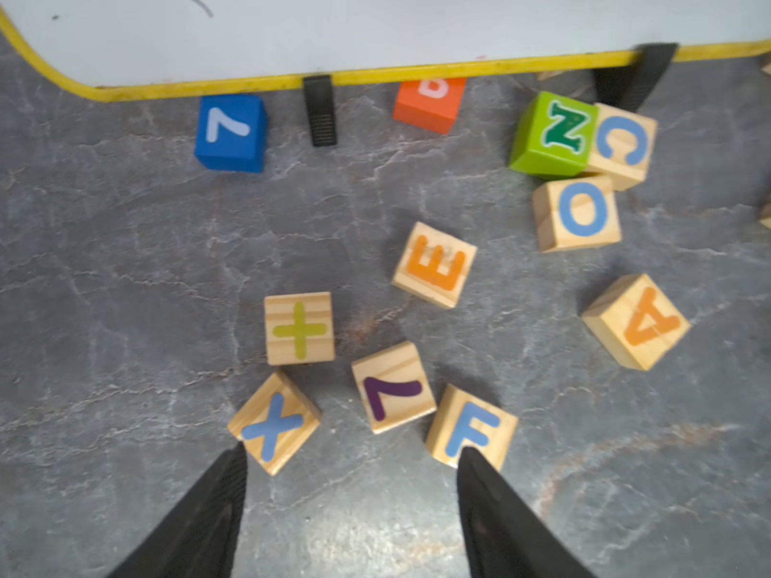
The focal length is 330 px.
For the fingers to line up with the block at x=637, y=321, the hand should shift 5 in right.
